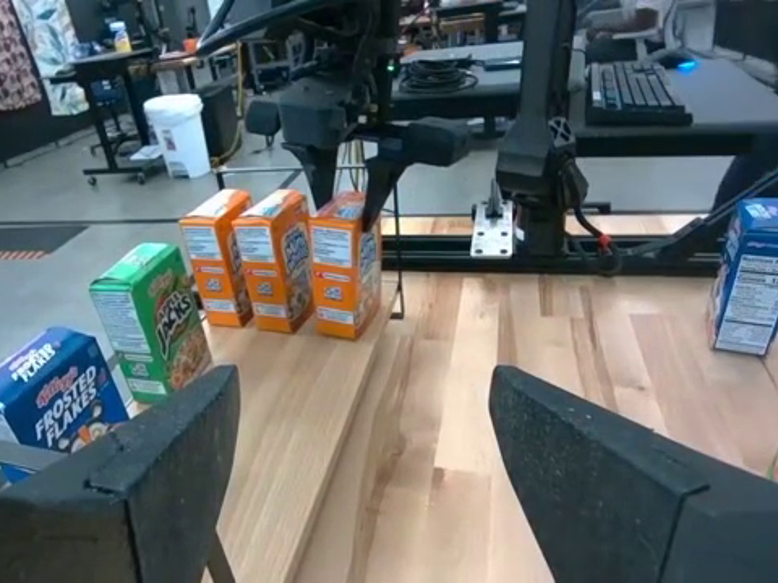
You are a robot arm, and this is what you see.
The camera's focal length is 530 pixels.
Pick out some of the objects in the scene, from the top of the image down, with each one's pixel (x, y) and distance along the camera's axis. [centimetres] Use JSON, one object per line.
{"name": "black keyboard", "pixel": [621, 93], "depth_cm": 98.4}
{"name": "white trash bin", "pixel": [175, 120], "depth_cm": 400.6}
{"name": "orange cereal box", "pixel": [271, 235], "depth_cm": 47.4}
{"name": "orange cereal box", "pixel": [211, 246], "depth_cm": 50.5}
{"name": "green cereal box", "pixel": [146, 308], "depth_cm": 41.2}
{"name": "wooden shelf board", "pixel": [302, 392], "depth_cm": 44.8}
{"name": "wooden shelf board", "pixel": [336, 551], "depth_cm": 36.3}

